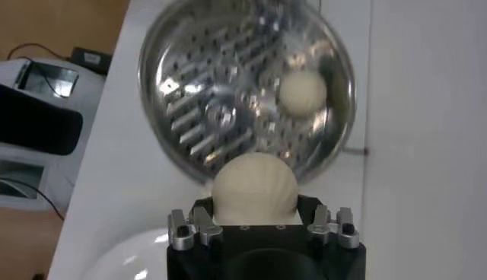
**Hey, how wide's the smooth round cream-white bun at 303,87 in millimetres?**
Around 68mm across.

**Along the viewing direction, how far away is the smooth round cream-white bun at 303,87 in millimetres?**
The camera is 366mm from the smooth round cream-white bun at 303,87.

